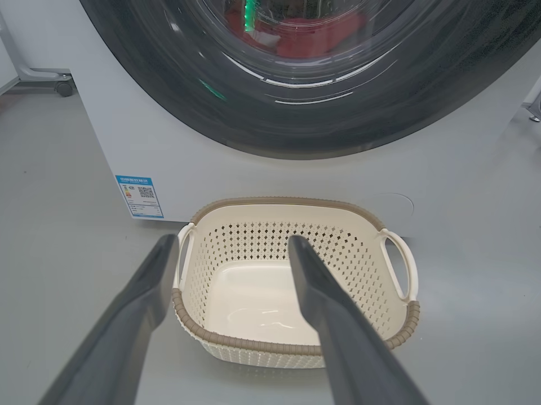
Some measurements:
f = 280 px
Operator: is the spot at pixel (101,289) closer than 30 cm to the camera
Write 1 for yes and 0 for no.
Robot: 0
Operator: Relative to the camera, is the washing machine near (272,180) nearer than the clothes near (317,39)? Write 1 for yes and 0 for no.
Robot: 0
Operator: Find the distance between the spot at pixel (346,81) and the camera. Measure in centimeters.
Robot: The photo places the spot at pixel (346,81) at a depth of 34.3 cm.
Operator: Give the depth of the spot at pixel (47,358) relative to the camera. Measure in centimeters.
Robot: In this image, the depth of the spot at pixel (47,358) is roughly 33.6 cm.
